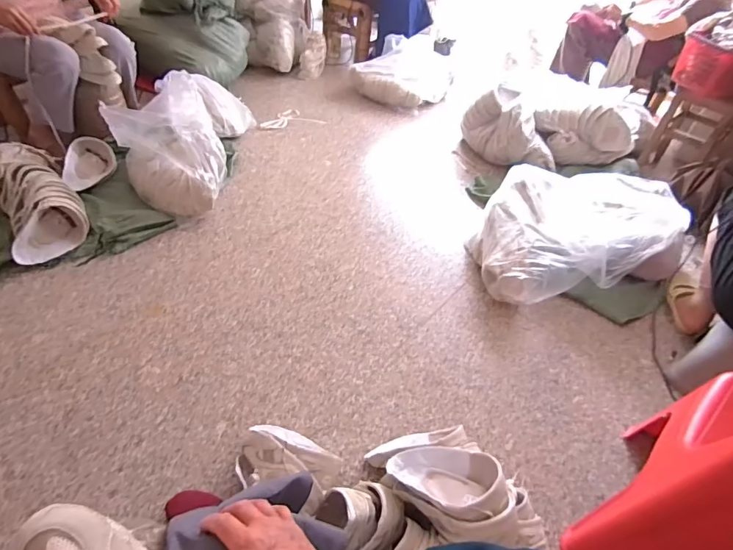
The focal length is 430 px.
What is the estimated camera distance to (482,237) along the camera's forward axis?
1358mm

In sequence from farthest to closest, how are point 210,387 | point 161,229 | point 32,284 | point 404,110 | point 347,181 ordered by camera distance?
point 404,110
point 347,181
point 161,229
point 32,284
point 210,387

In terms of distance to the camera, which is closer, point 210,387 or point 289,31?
point 210,387

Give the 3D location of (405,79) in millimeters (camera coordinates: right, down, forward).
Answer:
(186, -939, 2054)

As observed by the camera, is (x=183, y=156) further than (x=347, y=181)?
No

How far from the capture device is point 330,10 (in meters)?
2.371

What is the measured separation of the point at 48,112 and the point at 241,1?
3.861 feet

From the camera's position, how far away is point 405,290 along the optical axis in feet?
4.268

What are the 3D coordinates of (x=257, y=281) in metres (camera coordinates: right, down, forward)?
(-0.325, 0.019, 1.270)

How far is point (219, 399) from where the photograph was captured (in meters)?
1.011

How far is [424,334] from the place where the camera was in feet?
3.902

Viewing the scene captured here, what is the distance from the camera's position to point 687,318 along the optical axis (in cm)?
123.9

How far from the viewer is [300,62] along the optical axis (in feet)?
7.330

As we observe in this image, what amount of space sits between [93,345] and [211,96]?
1.082m

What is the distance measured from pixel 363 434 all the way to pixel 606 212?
1.022 m

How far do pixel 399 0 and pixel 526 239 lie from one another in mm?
1610

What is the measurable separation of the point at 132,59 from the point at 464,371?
4.990ft

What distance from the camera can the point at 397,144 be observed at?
191.3cm

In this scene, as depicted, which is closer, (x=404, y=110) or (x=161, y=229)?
(x=161, y=229)

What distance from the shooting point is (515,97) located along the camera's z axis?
68.38 inches

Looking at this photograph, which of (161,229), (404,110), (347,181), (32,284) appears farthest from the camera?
(404,110)

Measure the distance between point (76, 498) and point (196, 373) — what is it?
1.070ft

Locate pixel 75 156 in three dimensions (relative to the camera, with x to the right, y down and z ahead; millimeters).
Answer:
(-928, -378, 1359)
